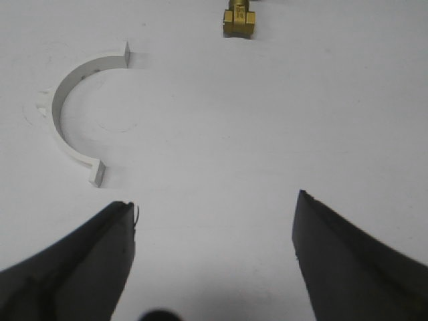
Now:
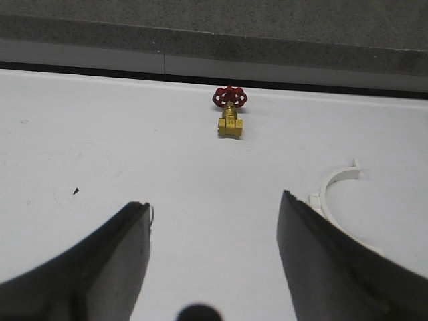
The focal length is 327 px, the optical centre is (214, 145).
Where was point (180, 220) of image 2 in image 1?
[176, 145]
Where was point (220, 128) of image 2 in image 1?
[226, 23]
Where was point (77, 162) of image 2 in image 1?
[46, 69]
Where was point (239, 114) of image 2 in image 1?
[251, 3]
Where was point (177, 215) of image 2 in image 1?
[173, 139]
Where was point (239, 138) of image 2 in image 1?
[249, 37]
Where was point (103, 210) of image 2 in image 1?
[85, 132]
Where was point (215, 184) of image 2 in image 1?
[218, 99]
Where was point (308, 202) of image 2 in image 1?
[330, 124]
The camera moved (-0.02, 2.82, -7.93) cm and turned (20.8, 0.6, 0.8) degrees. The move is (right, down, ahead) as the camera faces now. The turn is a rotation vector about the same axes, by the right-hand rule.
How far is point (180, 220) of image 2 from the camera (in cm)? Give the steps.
In image 1: (176, 145)
Lens distortion: small
Without the rotation = (176, 145) rotated by (-20.8, -0.6, -0.8) degrees = (171, 270)
Shift in y = 270 - 220 = 50 px
Pixels from centre = 270 - 145 = 125 px
Depth = (focal length · move down - pixels from centre · move ahead) / shift = (327 · 2.82 - 125 · (-7.93)) / 50 = (922.14 - (-991.25)) / 50 = 1913.39 / 50 = 38.3 cm
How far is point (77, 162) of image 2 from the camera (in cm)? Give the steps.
In image 1: (46, 69)
Lens distortion: small
Without the rotation = (46, 69) rotated by (-20.8, -0.6, -0.8) degrees = (44, 192)
Shift in x = 44 - 77 = -33 px
Pixels from centre = 44 - 214 = -170 px
Depth = (focal length · move right - pixels from centre · move ahead) / shift = (327 · (-0.02) - (-170) · (-7.93)) / (-33) = (-6.54 - 1348.1) / (-33) = -1354.64 / (-33) = 41.0 cm
